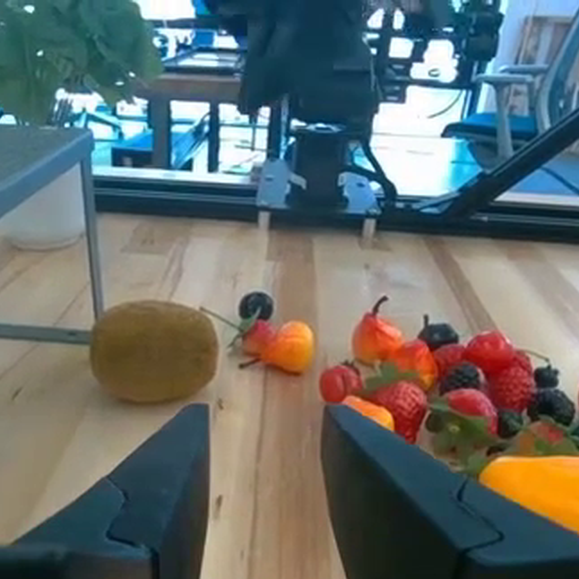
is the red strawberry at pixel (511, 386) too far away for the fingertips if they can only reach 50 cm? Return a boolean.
false
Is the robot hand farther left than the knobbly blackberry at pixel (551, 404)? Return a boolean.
true
